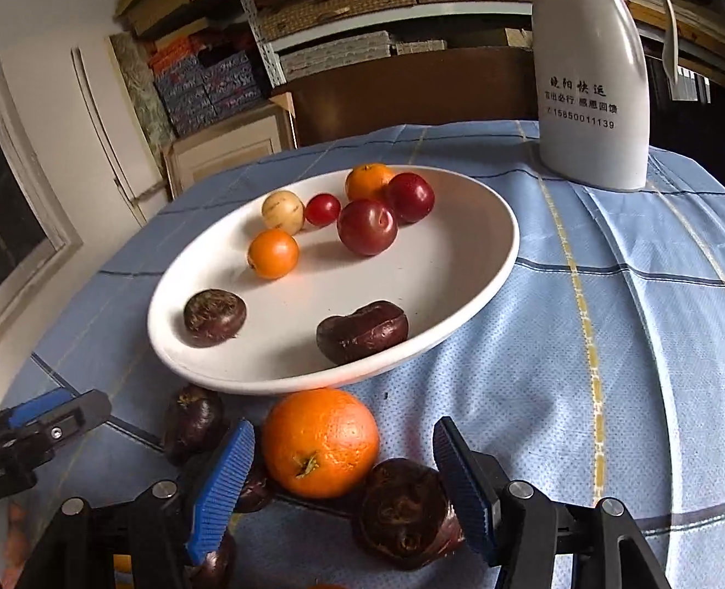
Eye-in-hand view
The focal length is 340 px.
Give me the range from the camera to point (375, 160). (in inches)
17.6
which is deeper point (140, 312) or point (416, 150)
point (416, 150)
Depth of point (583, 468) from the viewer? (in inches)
4.1
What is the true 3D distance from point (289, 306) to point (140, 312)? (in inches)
7.2
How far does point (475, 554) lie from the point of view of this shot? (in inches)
3.6
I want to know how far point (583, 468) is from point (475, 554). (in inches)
2.3
